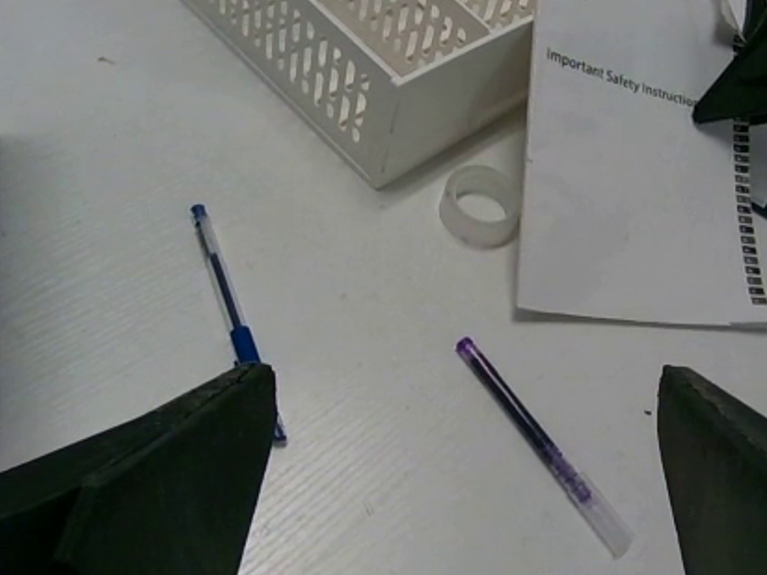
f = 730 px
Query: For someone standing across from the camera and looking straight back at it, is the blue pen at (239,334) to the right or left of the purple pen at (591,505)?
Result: right
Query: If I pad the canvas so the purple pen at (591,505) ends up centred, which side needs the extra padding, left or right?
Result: right
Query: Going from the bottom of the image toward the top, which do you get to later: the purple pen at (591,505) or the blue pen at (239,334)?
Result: the blue pen
